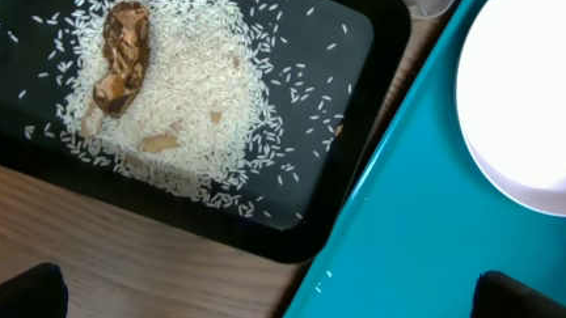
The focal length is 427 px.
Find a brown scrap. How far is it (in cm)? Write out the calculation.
Location: (124, 56)
Opposite edges: (114, 115), (133, 1)
Size in the image = sqrt((133 - 114)^2 + (115 - 1)^2) = 116 px
Real size: about 7.3 cm
Depth = focal length * real size / size in the image = 427 * 7.3 / 116 = 26.9 cm
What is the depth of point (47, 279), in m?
0.088
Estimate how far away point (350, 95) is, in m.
0.303
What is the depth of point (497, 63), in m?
0.304
